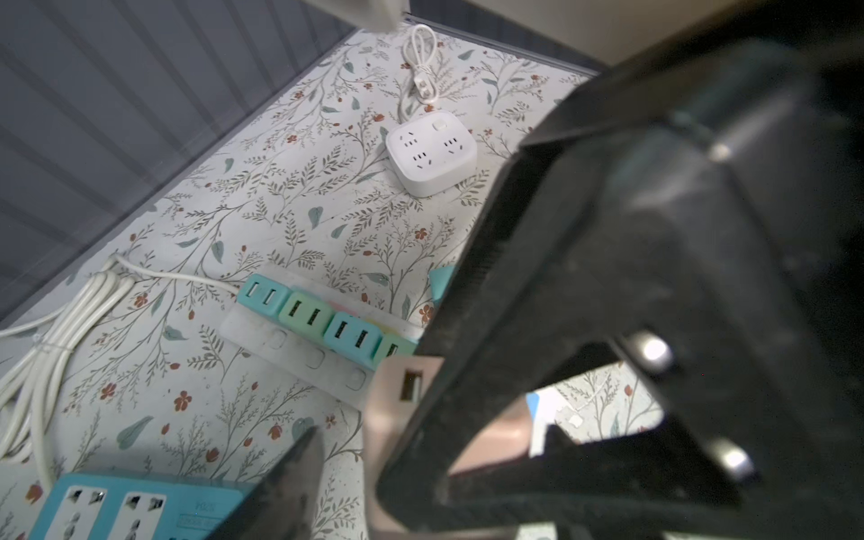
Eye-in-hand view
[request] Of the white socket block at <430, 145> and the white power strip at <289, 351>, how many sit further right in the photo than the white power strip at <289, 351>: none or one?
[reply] One
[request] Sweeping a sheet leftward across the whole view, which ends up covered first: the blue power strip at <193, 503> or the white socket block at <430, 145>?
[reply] The white socket block
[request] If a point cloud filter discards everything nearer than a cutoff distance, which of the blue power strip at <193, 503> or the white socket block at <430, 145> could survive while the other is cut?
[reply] The white socket block
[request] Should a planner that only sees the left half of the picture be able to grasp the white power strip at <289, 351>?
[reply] Yes
